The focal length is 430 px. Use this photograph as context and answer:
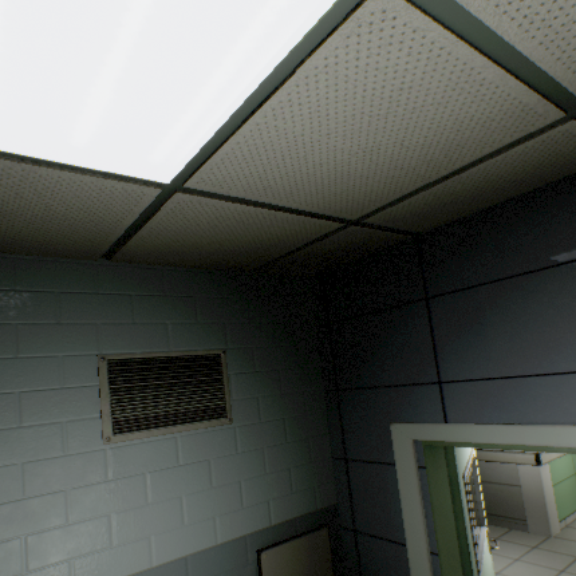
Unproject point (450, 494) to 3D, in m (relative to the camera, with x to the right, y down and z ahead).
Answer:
(0.98, 1.27, 2.55)

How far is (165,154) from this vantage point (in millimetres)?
1435

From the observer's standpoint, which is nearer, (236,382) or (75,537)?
(75,537)

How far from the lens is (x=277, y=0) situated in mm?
953

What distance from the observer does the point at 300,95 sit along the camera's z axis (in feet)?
4.11

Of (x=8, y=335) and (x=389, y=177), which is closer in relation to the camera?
(x=389, y=177)

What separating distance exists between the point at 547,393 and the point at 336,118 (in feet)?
5.24

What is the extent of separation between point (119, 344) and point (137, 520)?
948mm

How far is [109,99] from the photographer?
1150 millimetres

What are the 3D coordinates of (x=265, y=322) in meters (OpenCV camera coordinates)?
(-0.16, 0.25, 2.97)

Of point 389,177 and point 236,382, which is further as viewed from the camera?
point 236,382

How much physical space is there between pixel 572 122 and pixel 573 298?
30.7 inches

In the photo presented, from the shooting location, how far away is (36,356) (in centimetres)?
203

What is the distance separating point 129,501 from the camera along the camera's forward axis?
2.11 metres

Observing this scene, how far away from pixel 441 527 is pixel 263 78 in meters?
2.50

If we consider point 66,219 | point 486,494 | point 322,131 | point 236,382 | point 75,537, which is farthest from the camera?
point 486,494

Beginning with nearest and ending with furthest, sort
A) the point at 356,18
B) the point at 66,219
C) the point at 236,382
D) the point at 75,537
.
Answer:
the point at 356,18, the point at 66,219, the point at 75,537, the point at 236,382

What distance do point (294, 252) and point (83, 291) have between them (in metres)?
1.24

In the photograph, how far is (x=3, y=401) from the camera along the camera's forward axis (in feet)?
6.19

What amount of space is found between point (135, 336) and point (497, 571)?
5278mm

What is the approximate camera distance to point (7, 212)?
1.66 m

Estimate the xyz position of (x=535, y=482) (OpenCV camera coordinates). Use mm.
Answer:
(3491, 2797, 6041)

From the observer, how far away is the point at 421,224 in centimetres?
246
